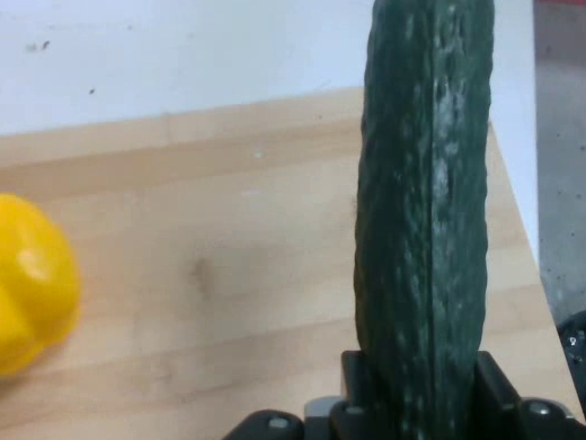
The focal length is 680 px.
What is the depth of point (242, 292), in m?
0.372
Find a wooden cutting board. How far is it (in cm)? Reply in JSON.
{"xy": [225, 300], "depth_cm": 37.0}
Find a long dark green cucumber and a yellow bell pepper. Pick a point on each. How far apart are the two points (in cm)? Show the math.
Long dark green cucumber: at (426, 222), depth ≈ 15.4 cm
Yellow bell pepper: at (2, 284), depth ≈ 30.0 cm
Offset across the image ≈ 16.0 cm
Depth offset = 30.0 − 15.4 = 14.6 cm
Straight-line distance = √(offset across the image² + depth offset²) = √(16.0² + 14.6²) = 21.7 cm
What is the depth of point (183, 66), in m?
0.415
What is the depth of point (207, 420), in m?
0.349
